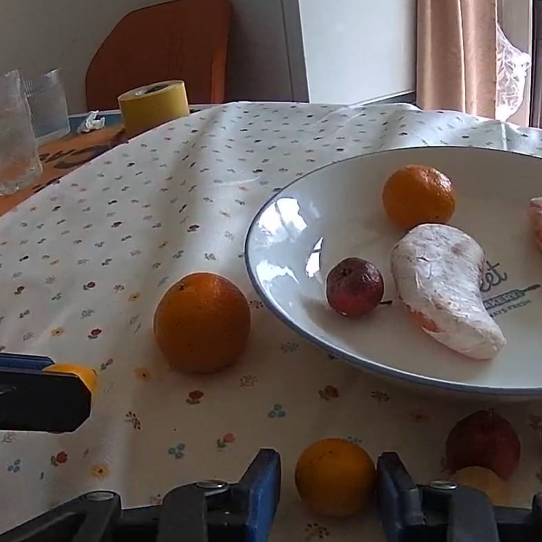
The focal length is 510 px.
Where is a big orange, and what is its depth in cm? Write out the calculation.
Location: (202, 322)
Edges: (198, 374), (205, 272)
Size in pixels = sqrt((205 - 198)^2 + (374 - 272)^2) = 102 px
Physical size: about 4.3 cm
Distance = focal length * physical size / size in pixels = 510 * 4.3 / 102 = 21.5 cm
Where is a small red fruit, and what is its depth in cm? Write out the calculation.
Location: (355, 288)
Edges: (355, 257), (355, 318)
Size in pixels = 318 - 257 = 61 px
Physical size: about 2.7 cm
Distance = focal length * physical size / size in pixels = 510 * 2.7 / 61 = 22.6 cm
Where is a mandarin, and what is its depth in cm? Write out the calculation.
Location: (418, 197)
Edges: (380, 202), (453, 189)
Size in pixels = sqrt((453 - 380)^2 + (202 - 189)^2) = 74 px
Physical size: about 4.1 cm
Distance = focal length * physical size / size in pixels = 510 * 4.1 / 74 = 28.3 cm
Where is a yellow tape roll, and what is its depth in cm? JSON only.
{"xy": [154, 104], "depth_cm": 50.8}
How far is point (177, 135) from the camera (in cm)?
48.5
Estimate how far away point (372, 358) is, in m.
0.205
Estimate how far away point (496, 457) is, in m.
0.158
